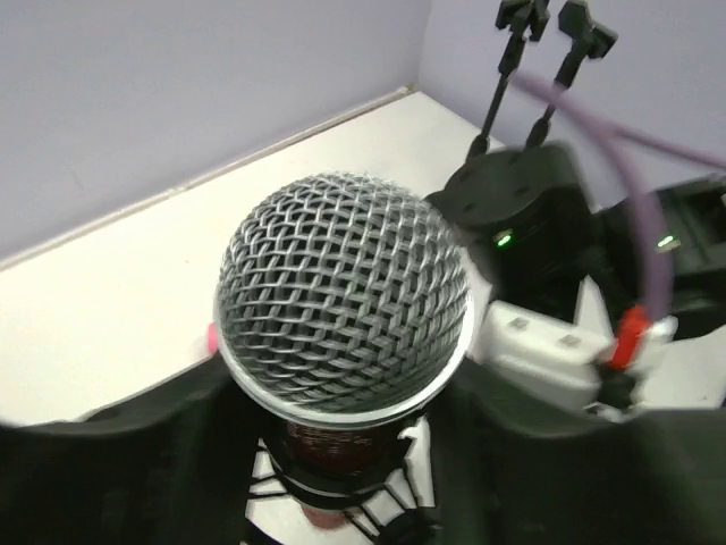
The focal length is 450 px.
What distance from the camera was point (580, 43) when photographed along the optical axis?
0.513 m

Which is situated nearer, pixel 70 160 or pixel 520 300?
pixel 520 300

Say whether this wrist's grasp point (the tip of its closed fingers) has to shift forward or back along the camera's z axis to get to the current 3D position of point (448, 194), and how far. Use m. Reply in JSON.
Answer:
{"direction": "forward", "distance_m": 0.095}

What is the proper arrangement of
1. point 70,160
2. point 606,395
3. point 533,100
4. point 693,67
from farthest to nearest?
1. point 533,100
2. point 693,67
3. point 70,160
4. point 606,395

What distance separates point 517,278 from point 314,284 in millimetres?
187

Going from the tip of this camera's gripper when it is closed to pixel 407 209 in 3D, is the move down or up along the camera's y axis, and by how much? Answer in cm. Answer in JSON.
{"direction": "up", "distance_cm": 3.2}

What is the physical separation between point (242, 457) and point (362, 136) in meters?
0.741

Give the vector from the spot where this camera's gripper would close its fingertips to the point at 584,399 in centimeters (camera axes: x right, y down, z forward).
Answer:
(8.5, 2.5, 1.0)

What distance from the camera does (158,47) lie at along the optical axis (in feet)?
1.709

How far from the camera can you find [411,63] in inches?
35.25

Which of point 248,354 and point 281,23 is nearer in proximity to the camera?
point 248,354

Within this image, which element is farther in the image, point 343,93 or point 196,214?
point 343,93

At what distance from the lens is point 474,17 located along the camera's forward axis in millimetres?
784

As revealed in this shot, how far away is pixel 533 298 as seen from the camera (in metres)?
0.257

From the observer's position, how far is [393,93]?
89.5 cm

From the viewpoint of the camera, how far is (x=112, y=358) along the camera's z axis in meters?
0.483

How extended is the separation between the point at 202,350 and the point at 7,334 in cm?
21.1

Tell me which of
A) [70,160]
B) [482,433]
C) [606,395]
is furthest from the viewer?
[70,160]

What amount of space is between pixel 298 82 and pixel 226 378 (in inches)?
27.74

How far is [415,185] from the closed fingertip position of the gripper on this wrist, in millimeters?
607

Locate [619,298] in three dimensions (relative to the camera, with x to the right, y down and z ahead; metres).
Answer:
(0.139, 0.011, 0.241)

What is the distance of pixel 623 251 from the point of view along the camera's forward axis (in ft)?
0.814

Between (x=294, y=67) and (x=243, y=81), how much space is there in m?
0.093

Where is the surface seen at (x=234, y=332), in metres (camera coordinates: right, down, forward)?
(-0.026, 0.011, 0.088)

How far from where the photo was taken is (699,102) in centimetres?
61.7

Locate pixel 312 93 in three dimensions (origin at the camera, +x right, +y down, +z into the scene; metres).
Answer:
(-0.091, -0.313, 0.752)

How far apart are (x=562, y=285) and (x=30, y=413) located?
500 mm
